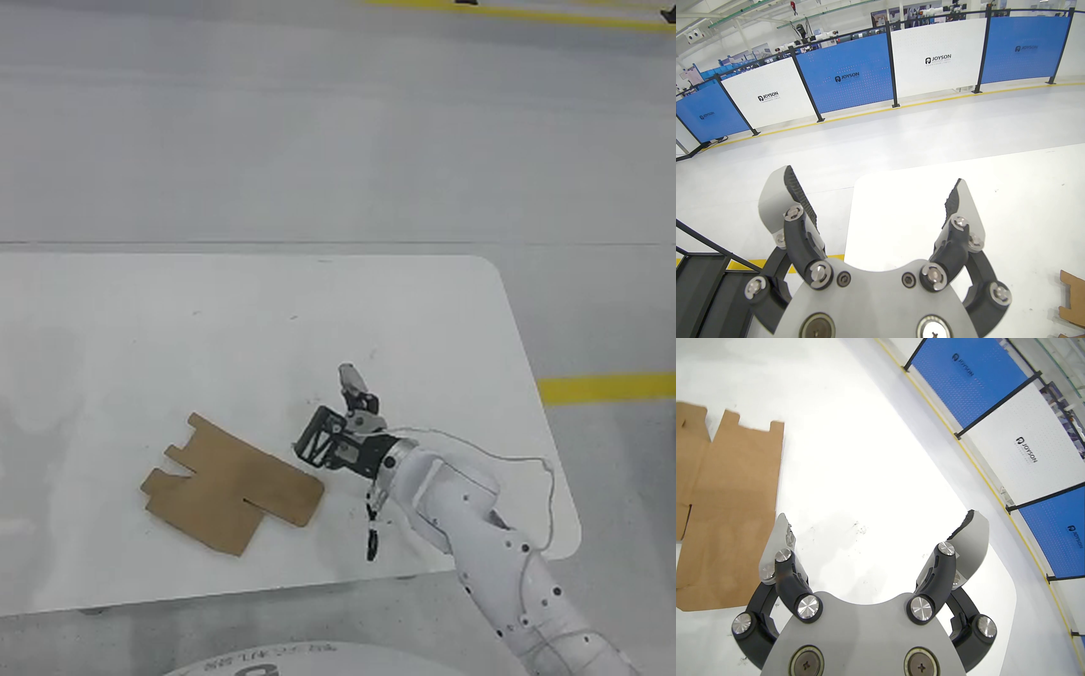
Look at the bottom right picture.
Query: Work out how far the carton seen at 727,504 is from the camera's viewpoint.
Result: Looks like 7.2 inches.
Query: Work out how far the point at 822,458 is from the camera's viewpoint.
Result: Looks like 10.4 inches.
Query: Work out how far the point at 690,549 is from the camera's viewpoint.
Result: Looks like 6.1 inches.
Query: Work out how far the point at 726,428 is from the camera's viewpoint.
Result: Looks like 8.2 inches.
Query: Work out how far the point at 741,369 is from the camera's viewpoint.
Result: Looks like 10.1 inches.
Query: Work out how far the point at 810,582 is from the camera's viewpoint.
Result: Looks like 7.6 inches.
